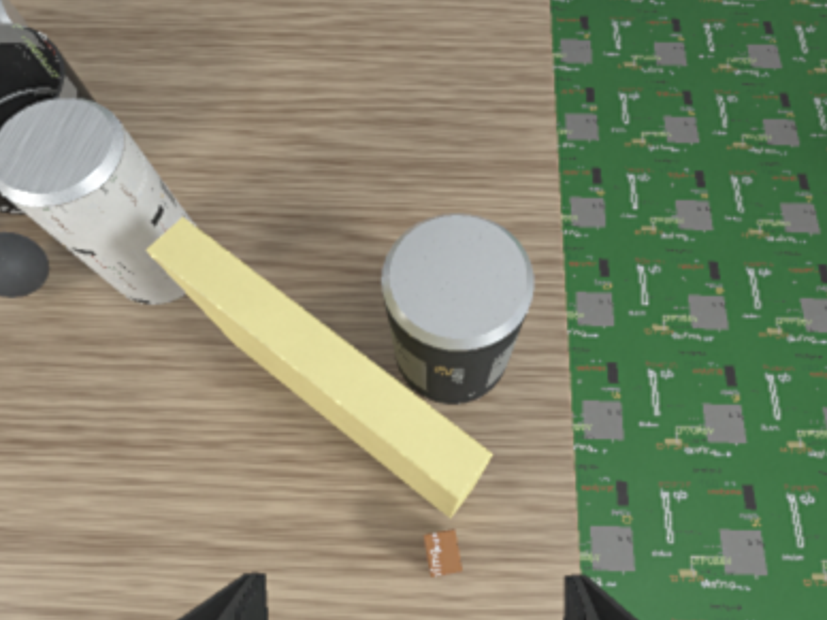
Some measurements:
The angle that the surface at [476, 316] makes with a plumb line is 90°.
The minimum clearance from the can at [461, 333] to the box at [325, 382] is 25 mm.
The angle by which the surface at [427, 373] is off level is 90°.
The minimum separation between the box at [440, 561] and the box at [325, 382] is 8 mm.
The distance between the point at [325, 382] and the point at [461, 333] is 66 mm.
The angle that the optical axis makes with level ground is 66°.
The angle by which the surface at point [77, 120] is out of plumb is 90°.
